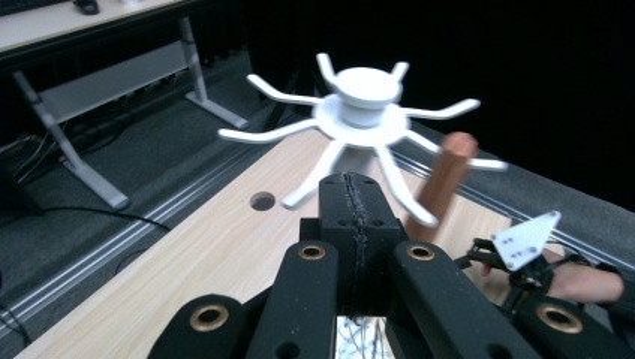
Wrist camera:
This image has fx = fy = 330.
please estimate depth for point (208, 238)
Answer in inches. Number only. 22.6
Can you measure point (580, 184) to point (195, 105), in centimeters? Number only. 203.4
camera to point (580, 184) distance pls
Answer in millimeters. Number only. 1353
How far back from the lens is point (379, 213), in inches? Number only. 3.5
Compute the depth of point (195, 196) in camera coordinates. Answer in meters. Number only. 1.523
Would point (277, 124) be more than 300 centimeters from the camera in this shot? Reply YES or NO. NO.
